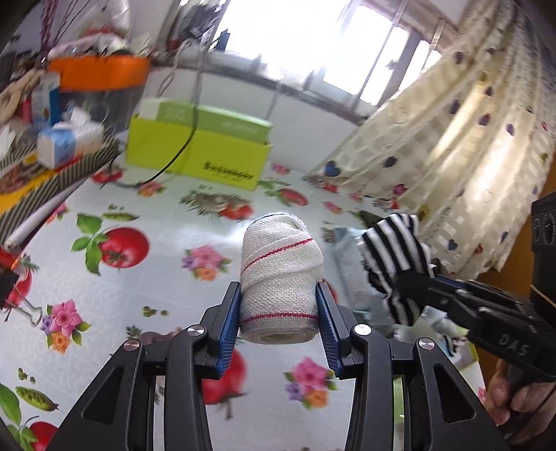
Query: What's the distance from my viewpoint to point (238, 129) in millimeters?
Result: 351
Query: quick check: point (370, 157) or point (309, 69) closer to cam?
Result: point (309, 69)
Query: distance camera point (115, 123)
Measure in millimeters.
Result: 411
